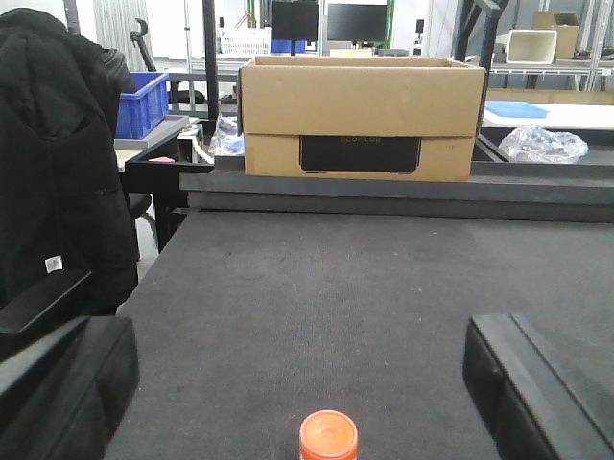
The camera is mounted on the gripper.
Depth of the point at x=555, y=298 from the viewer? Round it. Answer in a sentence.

It's roughly 69 cm from the lens.

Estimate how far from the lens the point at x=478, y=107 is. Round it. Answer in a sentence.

I'd say 90 cm.

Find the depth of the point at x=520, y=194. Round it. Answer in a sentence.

The depth is 93 cm.

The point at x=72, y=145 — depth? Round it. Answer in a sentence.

The camera is 97 cm from the point at x=72, y=145.

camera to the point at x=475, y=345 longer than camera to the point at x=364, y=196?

no

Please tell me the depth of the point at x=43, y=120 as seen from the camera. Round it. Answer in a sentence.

The camera is 96 cm from the point at x=43, y=120.

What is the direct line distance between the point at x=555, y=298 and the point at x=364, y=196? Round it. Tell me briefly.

Around 38 cm, point to point.

